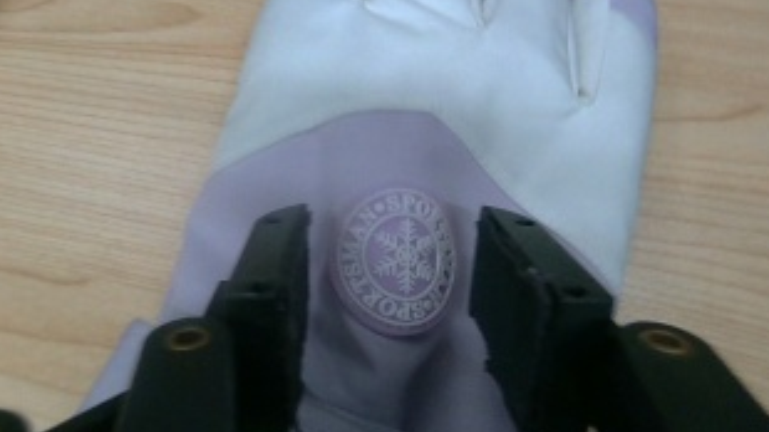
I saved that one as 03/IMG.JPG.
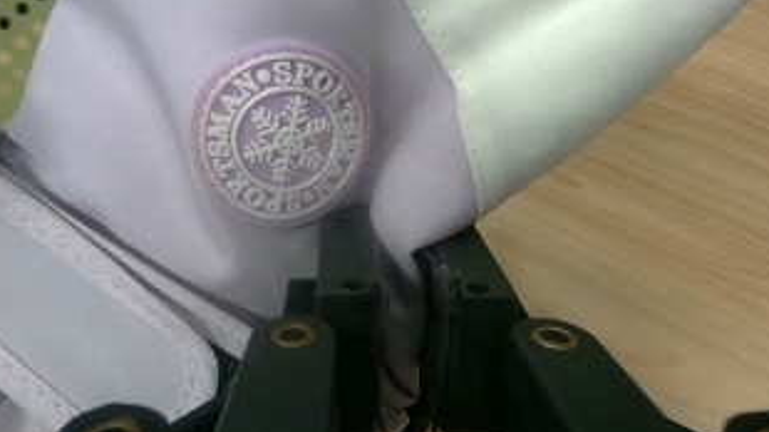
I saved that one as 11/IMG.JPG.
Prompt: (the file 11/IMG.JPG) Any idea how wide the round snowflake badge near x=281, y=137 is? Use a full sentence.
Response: The width of the round snowflake badge near x=281, y=137 is 2.8cm.

